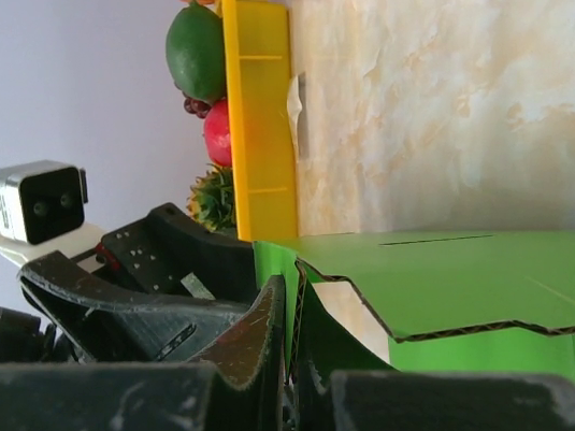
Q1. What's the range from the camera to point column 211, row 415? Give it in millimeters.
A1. 31 millimeters.

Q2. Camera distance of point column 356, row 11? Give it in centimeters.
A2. 25.8 centimeters.

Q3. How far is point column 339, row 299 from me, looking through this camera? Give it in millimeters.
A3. 338 millimeters.

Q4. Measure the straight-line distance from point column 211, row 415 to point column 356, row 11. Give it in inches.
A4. 10.6 inches.

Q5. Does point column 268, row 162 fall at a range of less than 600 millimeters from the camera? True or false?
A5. True.

